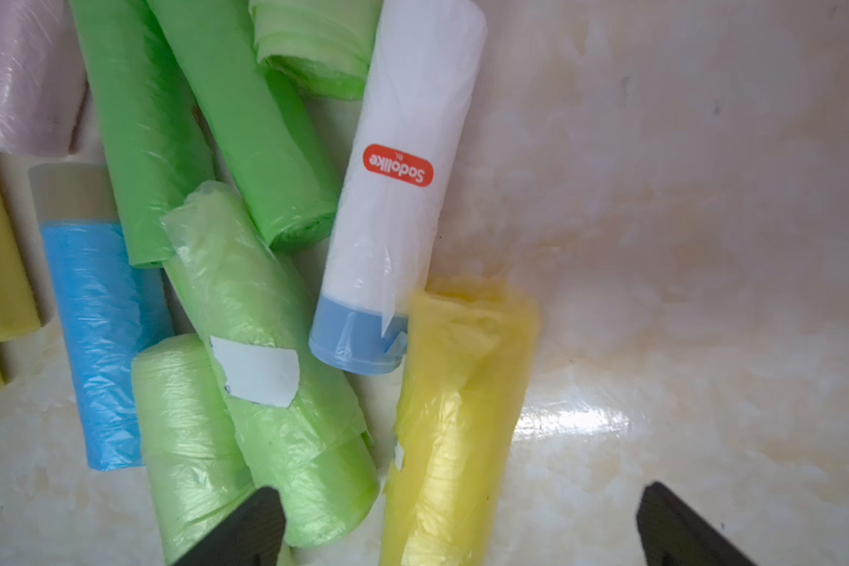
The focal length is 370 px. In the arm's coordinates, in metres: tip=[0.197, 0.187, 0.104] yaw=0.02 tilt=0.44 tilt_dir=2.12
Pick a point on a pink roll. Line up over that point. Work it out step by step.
Pink roll: at (37, 76)
Going straight down, the gripper lands at: (486, 423)
Offset right in the picture ≈ -0.229 m
Offset up in the picture ≈ 0.145 m
Picture right, in the arm's axes = (cos(yaw), sin(yaw)) = (cos(0.02), sin(0.02)) = (1.000, 0.020)
Picture up, in the arm's axes = (-sin(yaw), cos(yaw)) = (-0.020, 1.000)
Move = offset right * picture right + offset up * picture up = -0.229 * (1.000, 0.020) + 0.145 * (-0.020, 1.000) = (-0.232, 0.140) m
New position = tip + move = (0.197, 0.187) + (-0.232, 0.140) = (-0.035, 0.327) m
Length of the move = sqrt((-0.232)^2 + 0.140^2) = 0.271 m
Already lined up (within 0.02 m)? 0.271 >= 0.02, so no
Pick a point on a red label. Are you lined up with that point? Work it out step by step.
Red label: at (391, 163)
Going straight down, the gripper lands at: (486, 423)
Offset right in the picture ≈ -0.039 m
Offset up in the picture ≈ 0.095 m
Picture right, in the arm's axes = (cos(yaw), sin(yaw)) = (cos(0.02), sin(0.02)) = (1.000, 0.020)
Picture up, in the arm's axes = (-sin(yaw), cos(yaw)) = (-0.020, 1.000)
Move = offset right * picture right + offset up * picture up = -0.039 * (1.000, 0.020) + 0.095 * (-0.020, 1.000) = (-0.041, 0.094) m
New position = tip + move = (0.197, 0.187) + (-0.041, 0.094) = (0.156, 0.281) m
Length of the move = sqrt((-0.041)^2 + 0.094^2) = 0.103 m
Lined up (within 0.02 m)? 0.103 >= 0.02, so no
